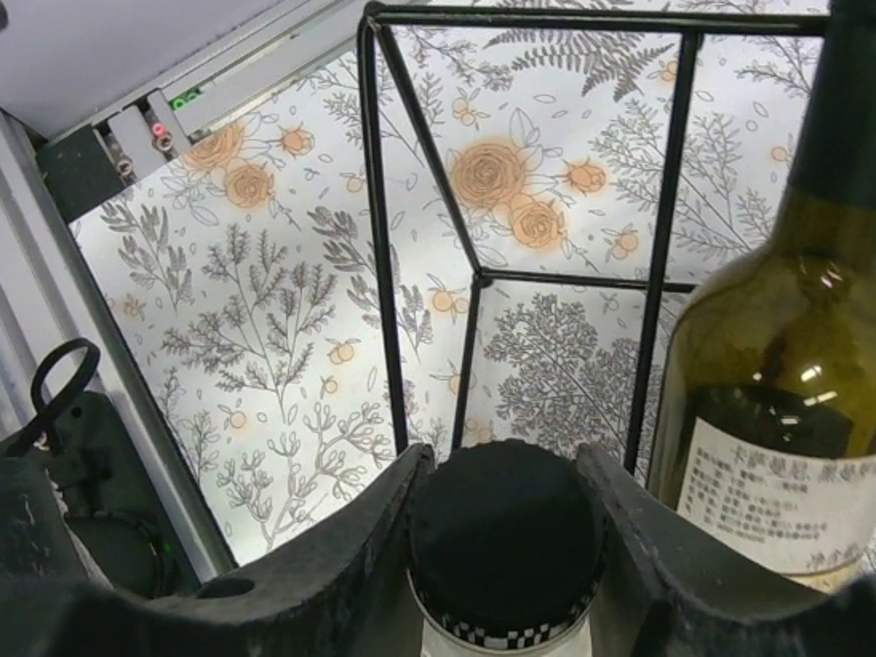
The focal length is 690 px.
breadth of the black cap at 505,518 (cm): 3
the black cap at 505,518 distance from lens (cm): 10
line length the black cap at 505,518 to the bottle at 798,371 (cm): 11
